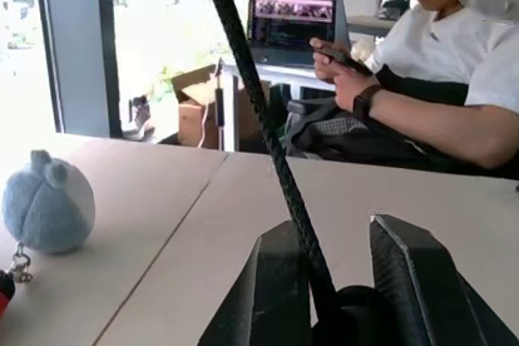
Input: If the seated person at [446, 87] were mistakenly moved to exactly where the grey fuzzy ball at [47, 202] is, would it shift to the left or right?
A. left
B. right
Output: A.
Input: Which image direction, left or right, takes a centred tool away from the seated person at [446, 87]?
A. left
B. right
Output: A.
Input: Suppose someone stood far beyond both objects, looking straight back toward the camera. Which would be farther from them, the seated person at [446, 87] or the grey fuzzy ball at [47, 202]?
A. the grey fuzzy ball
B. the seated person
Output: A.
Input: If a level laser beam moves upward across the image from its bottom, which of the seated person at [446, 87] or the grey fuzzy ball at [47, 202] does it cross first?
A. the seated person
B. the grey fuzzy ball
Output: B.
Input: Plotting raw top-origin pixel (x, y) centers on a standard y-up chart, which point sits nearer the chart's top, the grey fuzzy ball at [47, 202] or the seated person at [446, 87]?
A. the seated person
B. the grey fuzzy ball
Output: B.
